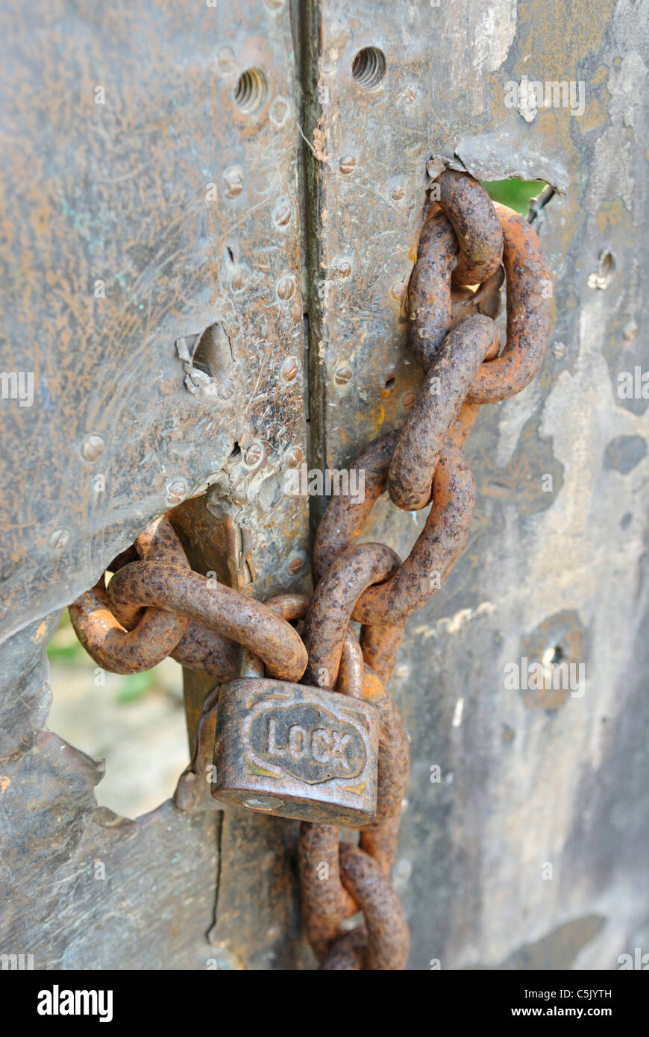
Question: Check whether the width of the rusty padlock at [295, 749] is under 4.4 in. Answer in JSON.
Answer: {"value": true}

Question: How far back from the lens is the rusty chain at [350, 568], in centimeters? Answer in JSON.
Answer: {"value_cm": 47.6}

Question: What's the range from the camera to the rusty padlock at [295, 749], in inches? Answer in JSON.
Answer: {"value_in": 18.3}

